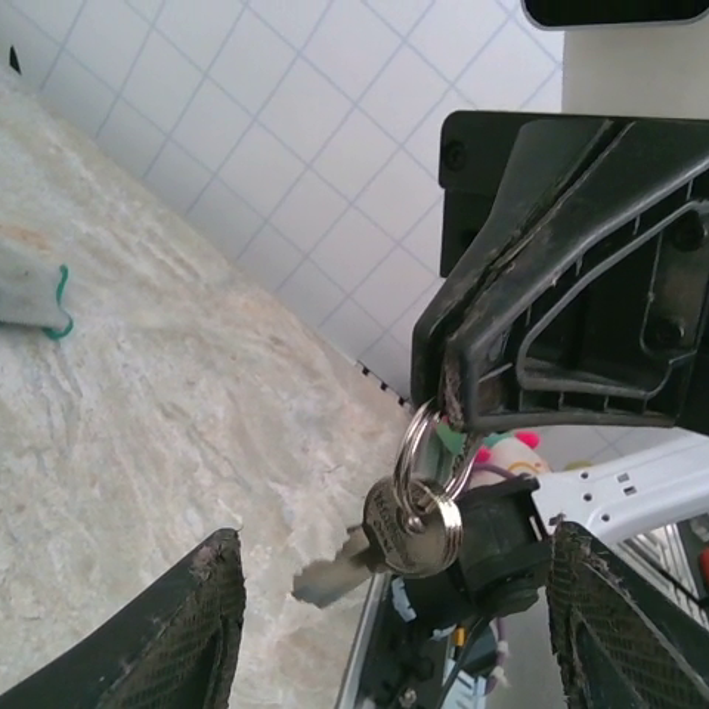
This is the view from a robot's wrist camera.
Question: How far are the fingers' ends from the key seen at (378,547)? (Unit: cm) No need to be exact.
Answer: Around 1 centimetre to the key seen at (378,547).

